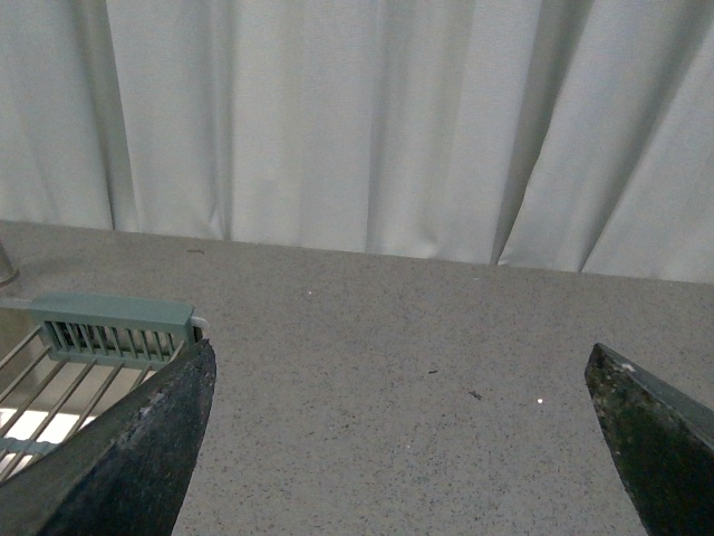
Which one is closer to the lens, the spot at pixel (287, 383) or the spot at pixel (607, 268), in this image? spot at pixel (287, 383)
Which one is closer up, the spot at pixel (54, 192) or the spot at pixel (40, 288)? spot at pixel (40, 288)
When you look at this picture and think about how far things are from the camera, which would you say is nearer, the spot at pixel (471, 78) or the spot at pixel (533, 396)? spot at pixel (533, 396)
